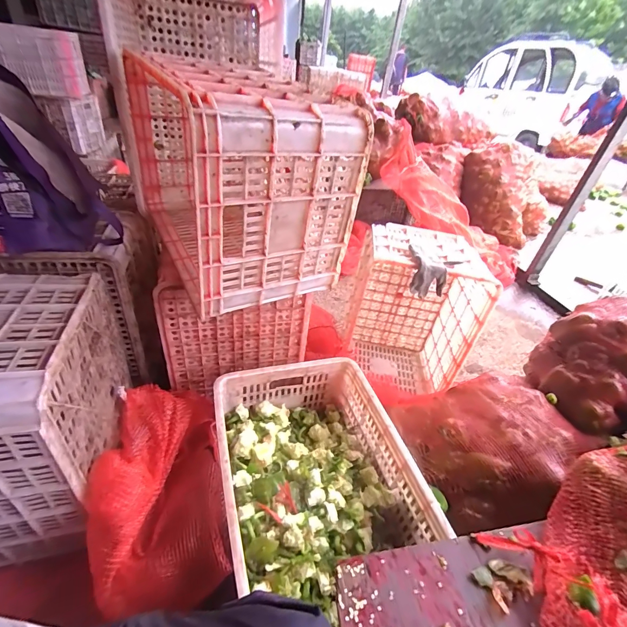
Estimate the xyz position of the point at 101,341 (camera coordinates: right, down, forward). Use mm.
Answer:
(-416, 54, 662)

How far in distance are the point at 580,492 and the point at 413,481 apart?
0.258 m

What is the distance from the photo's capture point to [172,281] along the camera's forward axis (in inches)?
27.13

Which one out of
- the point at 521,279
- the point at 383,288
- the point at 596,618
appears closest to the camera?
the point at 596,618

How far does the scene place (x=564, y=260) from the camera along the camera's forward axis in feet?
7.187

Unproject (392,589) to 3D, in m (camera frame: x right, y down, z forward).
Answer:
(0.104, 0.363, 0.448)

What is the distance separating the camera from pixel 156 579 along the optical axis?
562mm

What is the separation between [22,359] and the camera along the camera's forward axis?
19.49 inches

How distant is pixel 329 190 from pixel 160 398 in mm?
567

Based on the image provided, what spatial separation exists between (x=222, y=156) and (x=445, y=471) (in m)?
0.731

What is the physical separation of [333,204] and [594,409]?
70.8cm

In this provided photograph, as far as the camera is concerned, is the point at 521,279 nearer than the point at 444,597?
No

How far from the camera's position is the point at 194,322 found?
76.5cm

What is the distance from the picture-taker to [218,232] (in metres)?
0.496

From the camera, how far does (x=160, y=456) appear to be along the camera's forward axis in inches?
26.77

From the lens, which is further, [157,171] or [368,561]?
[157,171]

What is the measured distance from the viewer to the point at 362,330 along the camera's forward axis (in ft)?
4.306

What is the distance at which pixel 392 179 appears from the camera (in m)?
1.849

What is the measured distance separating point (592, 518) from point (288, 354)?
64.7 cm

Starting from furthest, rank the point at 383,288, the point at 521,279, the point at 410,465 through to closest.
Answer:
the point at 521,279 → the point at 383,288 → the point at 410,465

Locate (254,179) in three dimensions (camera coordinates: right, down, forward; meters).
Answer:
(-0.084, -0.192, 0.483)

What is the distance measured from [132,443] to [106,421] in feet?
0.227
